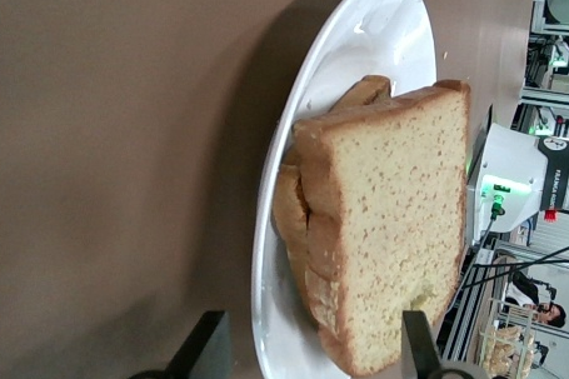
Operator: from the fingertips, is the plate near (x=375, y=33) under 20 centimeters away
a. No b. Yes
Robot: b
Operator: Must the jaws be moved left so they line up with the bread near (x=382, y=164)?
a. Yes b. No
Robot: b
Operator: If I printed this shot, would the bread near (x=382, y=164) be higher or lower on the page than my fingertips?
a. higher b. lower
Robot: a
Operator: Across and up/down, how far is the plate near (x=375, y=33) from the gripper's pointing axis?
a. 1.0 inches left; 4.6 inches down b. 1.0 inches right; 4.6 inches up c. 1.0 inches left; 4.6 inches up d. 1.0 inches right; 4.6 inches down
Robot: b
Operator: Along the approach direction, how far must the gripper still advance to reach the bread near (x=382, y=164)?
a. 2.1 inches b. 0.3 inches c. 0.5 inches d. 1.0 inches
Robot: a
